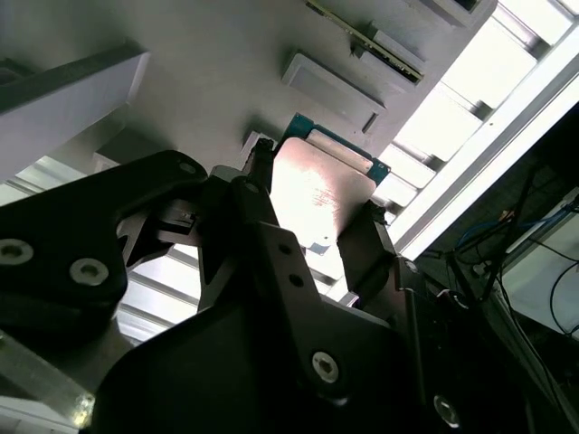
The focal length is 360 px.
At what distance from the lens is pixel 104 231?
2.90 inches

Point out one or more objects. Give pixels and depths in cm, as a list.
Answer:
- cpu (318,193): 15.1 cm

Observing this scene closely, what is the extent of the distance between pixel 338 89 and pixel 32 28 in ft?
0.543

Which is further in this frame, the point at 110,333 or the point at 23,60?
the point at 23,60

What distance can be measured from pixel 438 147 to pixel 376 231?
4.58 inches

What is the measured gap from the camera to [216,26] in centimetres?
18.3

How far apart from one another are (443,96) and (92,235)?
0.199 metres

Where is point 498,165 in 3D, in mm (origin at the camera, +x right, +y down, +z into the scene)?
(134, -32, 227)

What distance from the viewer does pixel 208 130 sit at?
0.701ft

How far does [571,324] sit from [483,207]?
593 mm

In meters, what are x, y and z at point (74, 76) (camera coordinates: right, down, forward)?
(-0.082, -0.053, 0.136)

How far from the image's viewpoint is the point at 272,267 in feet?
0.257

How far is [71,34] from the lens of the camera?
7.41 inches

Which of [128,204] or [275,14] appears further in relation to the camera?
[275,14]

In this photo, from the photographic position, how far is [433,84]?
195 mm

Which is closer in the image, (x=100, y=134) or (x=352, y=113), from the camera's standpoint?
(x=352, y=113)

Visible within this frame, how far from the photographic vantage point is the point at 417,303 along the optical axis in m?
0.094

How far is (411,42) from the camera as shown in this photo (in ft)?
0.603
